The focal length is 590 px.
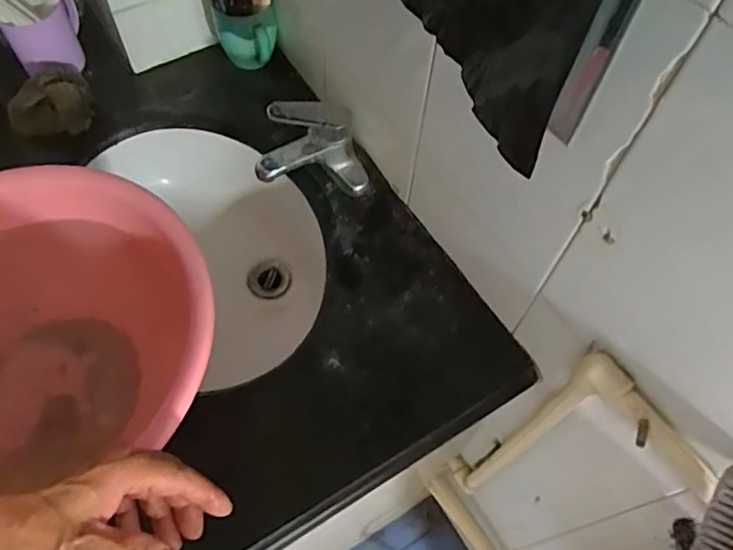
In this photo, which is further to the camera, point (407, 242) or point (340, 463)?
point (407, 242)

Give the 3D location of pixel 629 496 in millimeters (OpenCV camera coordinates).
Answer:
(256, 216, 589)

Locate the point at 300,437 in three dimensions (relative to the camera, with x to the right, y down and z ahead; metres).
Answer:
(-0.069, 0.166, 0.603)

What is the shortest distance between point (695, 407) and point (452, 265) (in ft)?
0.96

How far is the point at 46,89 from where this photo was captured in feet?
2.40

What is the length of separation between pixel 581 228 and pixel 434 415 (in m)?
0.24

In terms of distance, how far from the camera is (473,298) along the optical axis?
660 mm

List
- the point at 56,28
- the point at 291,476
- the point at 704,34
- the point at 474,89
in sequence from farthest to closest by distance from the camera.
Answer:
the point at 56,28 > the point at 291,476 > the point at 474,89 > the point at 704,34

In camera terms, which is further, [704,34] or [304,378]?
[304,378]

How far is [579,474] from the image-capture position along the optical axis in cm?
64.8

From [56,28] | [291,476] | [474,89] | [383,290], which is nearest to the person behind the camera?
[474,89]

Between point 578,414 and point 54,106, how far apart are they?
723mm

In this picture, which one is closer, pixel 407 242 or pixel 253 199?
pixel 407 242

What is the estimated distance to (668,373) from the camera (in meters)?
0.46

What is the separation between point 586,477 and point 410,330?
24.3 cm

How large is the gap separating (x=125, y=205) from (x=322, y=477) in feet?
1.10

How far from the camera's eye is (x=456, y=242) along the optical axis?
691mm

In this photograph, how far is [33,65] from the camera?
2.606ft

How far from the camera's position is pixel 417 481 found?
102.5 centimetres

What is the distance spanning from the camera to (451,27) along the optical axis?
1.386 feet

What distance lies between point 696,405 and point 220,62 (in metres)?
0.76

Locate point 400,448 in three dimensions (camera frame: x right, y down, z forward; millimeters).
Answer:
(32, 170, 581)

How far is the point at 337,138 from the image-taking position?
2.287 feet
